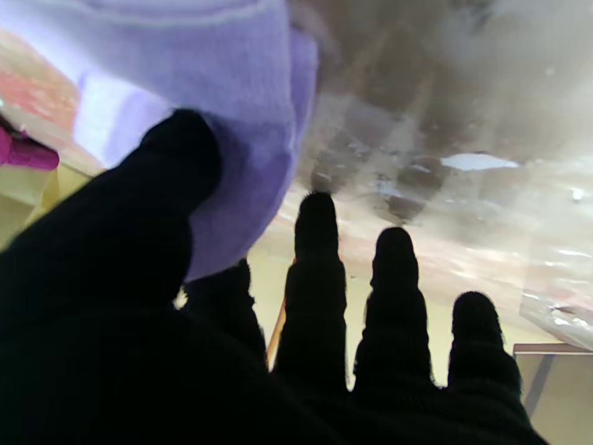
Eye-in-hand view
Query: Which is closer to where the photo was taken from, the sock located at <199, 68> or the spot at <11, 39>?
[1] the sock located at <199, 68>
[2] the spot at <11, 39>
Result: [1]
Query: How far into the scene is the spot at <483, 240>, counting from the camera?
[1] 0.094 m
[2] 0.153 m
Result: [2]
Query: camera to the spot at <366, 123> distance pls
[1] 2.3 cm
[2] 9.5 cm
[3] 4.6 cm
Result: [2]
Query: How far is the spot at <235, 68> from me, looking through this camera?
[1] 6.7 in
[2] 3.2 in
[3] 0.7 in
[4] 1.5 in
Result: [2]
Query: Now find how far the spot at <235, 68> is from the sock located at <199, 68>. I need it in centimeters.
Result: 1.1 cm
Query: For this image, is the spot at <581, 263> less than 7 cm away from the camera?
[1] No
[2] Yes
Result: [1]
